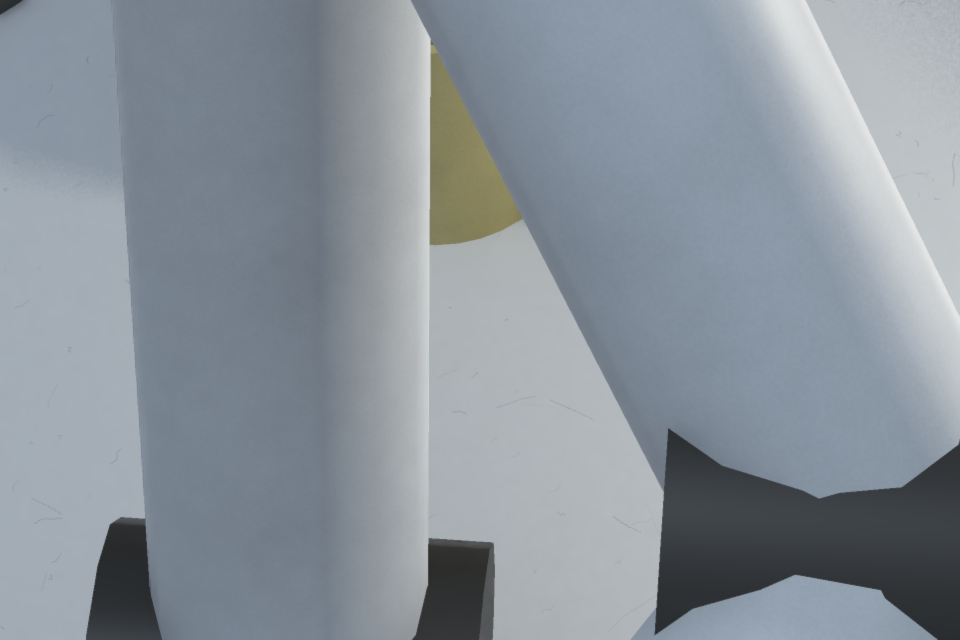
> i need the depth for point (275, 485)
1) 4332 mm 2) 905 mm 3) 1980 mm 4) 9481 mm
2)
> Looking at this photo, is point (177, 479) farther from the camera than point (632, 11)?
1) Yes 2) No
1)
> For this image, determine the depth of point (489, 608).
1) 6887 mm 2) 1918 mm 3) 3635 mm 4) 1012 mm
4)
> ok so point (82, 617) and point (126, 24), which one is further away from the camera in this shot
1) point (126, 24) 2) point (82, 617)
2)
